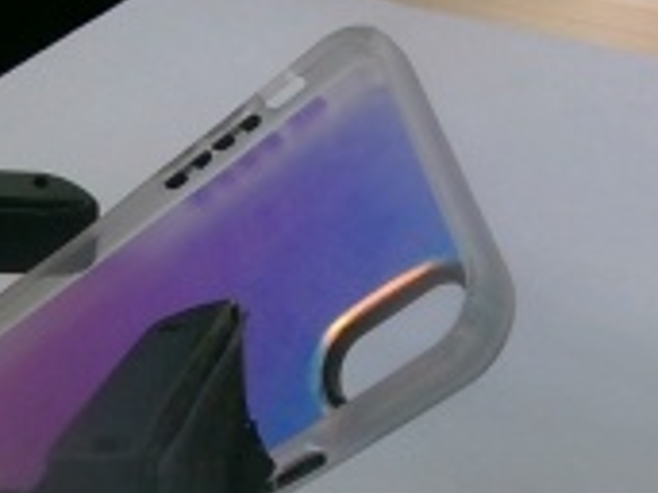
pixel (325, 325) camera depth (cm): 13
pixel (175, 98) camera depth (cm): 47
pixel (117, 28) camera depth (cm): 55
